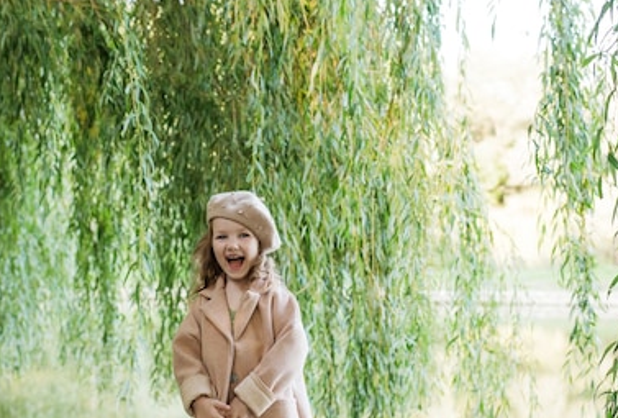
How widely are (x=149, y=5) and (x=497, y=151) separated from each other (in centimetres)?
1421

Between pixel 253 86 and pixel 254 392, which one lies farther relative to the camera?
pixel 253 86

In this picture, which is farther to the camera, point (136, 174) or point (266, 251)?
point (136, 174)

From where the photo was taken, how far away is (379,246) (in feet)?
11.8

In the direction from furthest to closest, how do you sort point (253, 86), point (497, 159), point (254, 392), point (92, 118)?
point (497, 159) > point (92, 118) > point (253, 86) > point (254, 392)

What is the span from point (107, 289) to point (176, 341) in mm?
1663

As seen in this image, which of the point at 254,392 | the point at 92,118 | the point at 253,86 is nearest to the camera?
the point at 254,392

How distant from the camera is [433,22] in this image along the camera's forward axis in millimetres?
3722

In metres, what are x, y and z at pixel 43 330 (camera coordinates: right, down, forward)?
(-1.36, 0.62, 5.37)

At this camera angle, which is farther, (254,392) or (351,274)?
(351,274)

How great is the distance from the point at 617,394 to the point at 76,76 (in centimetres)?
246

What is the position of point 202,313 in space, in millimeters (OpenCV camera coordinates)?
(-273, 269, 2715)

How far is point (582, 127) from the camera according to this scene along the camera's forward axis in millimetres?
3675

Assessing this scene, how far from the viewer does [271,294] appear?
271 centimetres

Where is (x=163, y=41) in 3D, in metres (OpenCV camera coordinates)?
(-0.51, -0.58, 3.70)

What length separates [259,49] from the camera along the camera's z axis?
10.7 feet

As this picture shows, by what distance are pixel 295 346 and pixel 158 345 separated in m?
1.54

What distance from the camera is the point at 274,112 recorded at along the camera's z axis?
341 centimetres

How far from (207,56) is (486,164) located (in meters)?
13.7

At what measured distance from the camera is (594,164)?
3.80 m

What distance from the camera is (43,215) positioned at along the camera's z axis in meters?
4.90

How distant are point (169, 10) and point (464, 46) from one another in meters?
1.09

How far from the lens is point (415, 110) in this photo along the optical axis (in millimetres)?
3732
